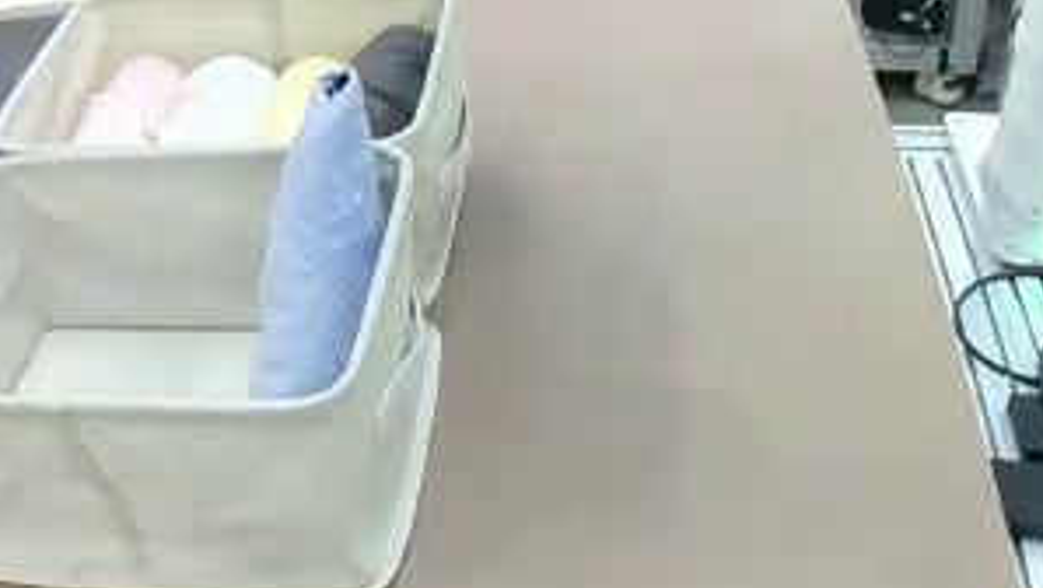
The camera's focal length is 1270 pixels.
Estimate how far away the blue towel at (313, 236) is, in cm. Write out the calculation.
Physical size ≈ 5.9 cm
Edges: (269, 228), (379, 249)
Size in pixels = √((379 − 269)² + (249 − 228)²) = 112 px
Depth = focal length × physical size / size in pixels = 1270 × 5.9 / 112 = 66.9 cm
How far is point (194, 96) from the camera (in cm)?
89.8
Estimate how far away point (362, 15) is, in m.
0.891
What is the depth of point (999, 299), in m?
1.005
